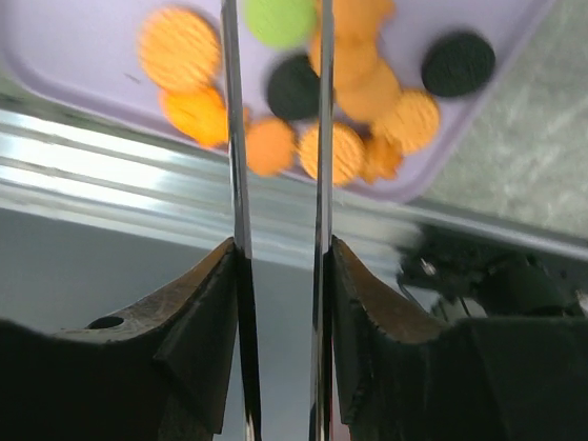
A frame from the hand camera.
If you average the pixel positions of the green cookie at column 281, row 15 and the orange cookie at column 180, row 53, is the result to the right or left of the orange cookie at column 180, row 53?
Right
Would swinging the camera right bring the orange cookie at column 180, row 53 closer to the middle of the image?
No
